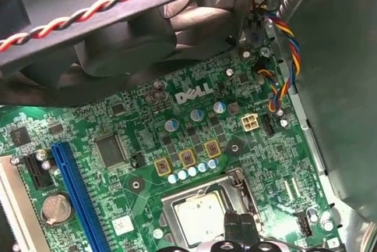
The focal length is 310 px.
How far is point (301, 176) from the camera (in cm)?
22.4
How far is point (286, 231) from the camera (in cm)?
22.4
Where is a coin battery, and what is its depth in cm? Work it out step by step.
Pixel: (55, 208)
Endpoints: (50, 196), (63, 223)
Span in the image = sqrt((63 - 50)^2 + (223 - 196)^2) = 30 px
Physical span: about 2.1 cm
Distance = focal length * physical span / span in the image = 310 * 2.1 / 30 = 21.7 cm
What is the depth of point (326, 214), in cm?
22.6
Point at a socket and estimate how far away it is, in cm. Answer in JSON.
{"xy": [203, 211], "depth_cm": 21.7}
